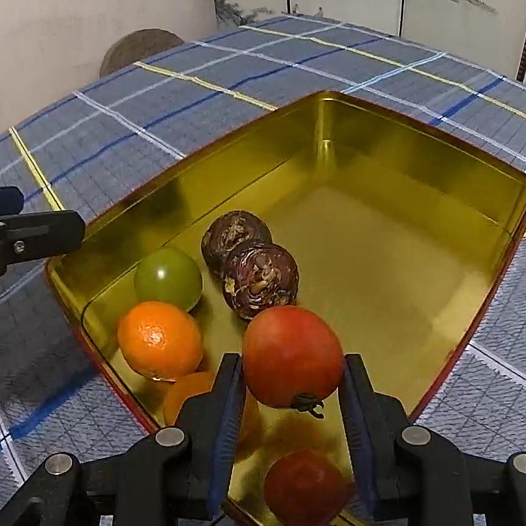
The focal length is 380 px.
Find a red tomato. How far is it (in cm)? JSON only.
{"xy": [293, 356], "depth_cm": 10.3}
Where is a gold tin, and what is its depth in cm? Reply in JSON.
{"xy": [415, 148], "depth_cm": 24.5}
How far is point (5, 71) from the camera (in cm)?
105.1
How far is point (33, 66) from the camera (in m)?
1.124
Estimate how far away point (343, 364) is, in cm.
11.0
